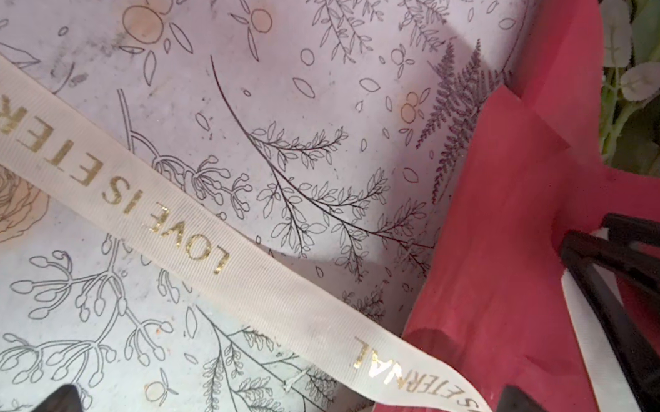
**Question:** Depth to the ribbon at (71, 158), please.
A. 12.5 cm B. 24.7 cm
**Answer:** A. 12.5 cm

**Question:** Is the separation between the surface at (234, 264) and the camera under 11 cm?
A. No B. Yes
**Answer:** A. No

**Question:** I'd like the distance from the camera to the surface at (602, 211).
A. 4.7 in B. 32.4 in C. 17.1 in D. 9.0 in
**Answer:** D. 9.0 in

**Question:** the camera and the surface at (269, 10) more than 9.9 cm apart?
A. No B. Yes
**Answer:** B. Yes

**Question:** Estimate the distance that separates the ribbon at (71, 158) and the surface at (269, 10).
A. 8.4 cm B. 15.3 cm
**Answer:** A. 8.4 cm

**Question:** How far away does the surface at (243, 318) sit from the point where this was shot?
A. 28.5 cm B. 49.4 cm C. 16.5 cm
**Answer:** C. 16.5 cm

